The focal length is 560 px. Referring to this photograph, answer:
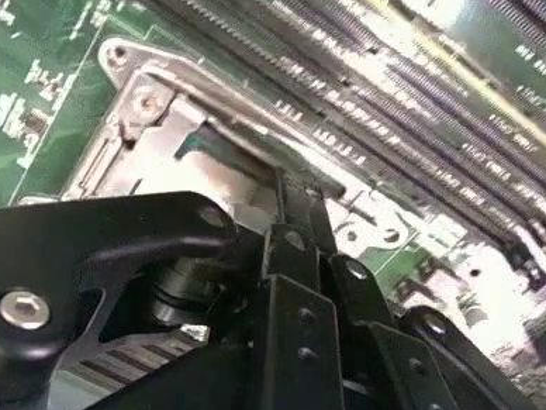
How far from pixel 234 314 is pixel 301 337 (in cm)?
2.5

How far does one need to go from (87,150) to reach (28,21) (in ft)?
0.12

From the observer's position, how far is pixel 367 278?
129 mm

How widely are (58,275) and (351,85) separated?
9.8cm

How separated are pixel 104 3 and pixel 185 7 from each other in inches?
0.83

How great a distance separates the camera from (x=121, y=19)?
5.68 inches

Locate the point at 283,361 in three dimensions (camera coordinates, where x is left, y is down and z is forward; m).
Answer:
(-0.001, 0.022, 0.078)

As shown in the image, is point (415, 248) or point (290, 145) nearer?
point (290, 145)

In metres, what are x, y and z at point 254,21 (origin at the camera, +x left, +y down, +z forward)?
(0.005, -0.046, 0.142)

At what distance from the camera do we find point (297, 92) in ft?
0.50

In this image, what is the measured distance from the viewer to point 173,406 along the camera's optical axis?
0.232 ft

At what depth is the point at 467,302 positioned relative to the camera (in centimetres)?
18.9

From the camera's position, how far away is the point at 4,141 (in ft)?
0.53

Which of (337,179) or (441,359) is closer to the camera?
(441,359)

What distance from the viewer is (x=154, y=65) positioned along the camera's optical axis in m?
0.15

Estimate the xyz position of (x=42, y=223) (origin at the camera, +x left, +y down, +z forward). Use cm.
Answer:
(3.6, 0.3, 8.5)

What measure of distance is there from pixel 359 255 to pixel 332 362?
3.84 inches

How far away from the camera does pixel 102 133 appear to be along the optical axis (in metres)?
0.15

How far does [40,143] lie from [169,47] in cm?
4.9

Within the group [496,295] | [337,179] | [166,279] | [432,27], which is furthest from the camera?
[496,295]

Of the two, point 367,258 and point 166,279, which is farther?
point 367,258

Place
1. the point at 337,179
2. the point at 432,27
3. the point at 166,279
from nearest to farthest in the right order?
the point at 166,279 < the point at 432,27 < the point at 337,179

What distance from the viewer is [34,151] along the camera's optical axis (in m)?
0.16
